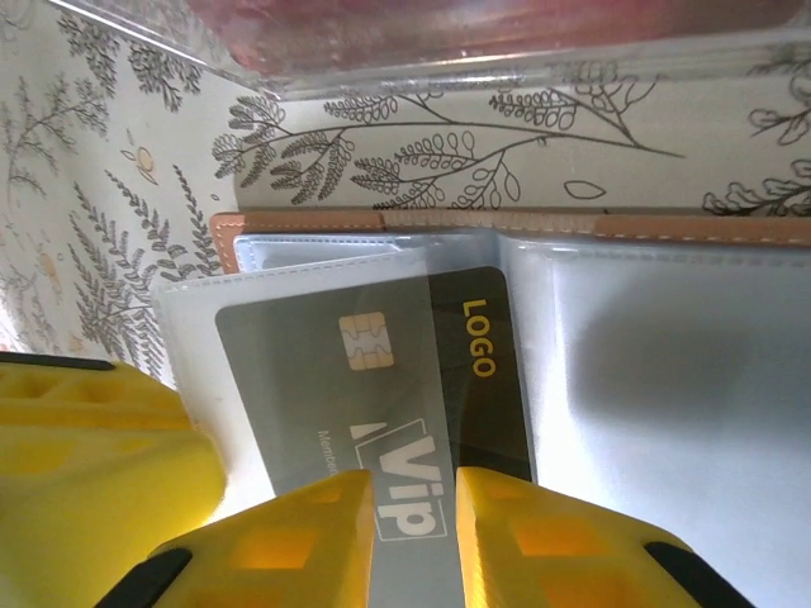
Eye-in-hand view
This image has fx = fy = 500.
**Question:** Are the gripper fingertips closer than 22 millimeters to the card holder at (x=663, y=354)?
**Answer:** no

